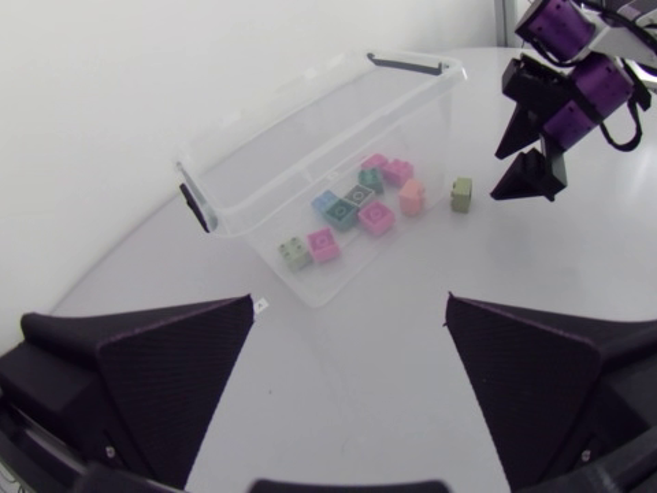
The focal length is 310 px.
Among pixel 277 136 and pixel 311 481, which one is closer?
pixel 311 481

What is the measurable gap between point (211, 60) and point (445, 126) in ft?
1.55

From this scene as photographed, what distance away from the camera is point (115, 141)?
46.2 centimetres

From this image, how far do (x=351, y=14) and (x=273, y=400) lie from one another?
80.5 cm

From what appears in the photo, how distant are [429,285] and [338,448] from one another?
189 millimetres

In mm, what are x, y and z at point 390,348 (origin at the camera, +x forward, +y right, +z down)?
(286, 59, 100)

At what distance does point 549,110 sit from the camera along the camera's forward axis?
208mm

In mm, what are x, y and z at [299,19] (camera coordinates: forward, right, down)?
(551, -74, -496)

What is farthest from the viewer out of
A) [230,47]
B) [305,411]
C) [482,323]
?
[230,47]

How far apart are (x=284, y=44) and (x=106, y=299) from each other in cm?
62.7

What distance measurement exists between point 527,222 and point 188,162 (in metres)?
0.40

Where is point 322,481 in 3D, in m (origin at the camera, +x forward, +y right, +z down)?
(0.219, -0.009, 0.210)

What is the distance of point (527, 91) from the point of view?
0.21m

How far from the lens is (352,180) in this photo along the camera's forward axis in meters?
0.25

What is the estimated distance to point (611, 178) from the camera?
0.31 metres

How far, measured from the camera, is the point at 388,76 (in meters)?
0.35

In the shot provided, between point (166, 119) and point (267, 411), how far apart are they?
53.1 cm

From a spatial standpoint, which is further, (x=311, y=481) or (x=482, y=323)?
(x=311, y=481)

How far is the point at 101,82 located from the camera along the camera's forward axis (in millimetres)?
387

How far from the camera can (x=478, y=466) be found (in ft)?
0.62

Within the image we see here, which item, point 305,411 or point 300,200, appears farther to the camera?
point 305,411

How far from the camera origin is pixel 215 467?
0.804 ft

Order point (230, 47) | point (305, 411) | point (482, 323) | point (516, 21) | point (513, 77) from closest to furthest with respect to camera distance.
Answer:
point (482, 323)
point (513, 77)
point (305, 411)
point (230, 47)
point (516, 21)
